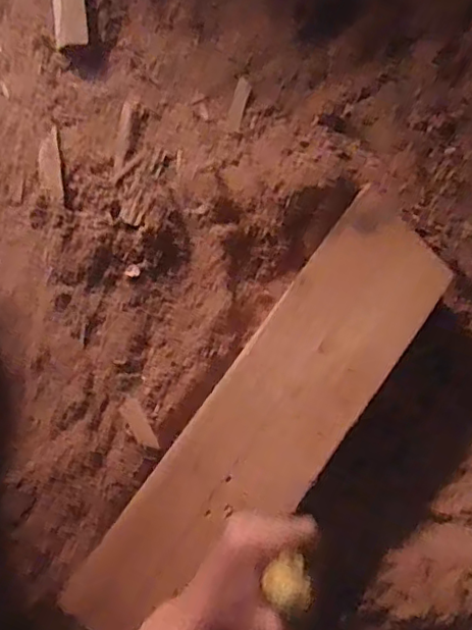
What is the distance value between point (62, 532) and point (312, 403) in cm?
26.2

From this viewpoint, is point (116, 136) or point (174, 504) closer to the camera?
point (174, 504)

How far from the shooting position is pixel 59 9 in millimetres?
748

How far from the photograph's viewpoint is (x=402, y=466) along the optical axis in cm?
60.2

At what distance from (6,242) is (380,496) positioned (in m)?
0.473

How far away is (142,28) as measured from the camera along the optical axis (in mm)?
762

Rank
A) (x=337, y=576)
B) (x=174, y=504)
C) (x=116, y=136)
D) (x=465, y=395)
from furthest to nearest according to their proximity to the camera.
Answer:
1. (x=116, y=136)
2. (x=465, y=395)
3. (x=337, y=576)
4. (x=174, y=504)

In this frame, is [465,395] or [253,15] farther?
[253,15]

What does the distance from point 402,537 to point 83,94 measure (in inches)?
23.73

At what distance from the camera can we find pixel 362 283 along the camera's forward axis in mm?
597

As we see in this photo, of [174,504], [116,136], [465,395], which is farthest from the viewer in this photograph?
[116,136]

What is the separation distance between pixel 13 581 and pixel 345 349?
377 mm

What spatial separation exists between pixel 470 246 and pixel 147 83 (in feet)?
1.353

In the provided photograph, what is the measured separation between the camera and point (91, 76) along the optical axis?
2.414 ft

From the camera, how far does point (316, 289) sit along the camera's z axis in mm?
593

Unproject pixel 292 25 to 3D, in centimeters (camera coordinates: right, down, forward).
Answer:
(6.4, -34.2, 77.5)

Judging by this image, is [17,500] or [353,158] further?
[353,158]

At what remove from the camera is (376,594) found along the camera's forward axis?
0.542 meters

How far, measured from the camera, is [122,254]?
0.647 m

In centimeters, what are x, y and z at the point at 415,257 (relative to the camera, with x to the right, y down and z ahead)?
(17.1, -5.3, 60.8)

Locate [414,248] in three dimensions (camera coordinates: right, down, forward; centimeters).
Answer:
(17.2, -6.2, 61.5)

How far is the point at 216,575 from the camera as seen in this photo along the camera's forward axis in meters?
0.348

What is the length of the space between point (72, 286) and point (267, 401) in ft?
0.801
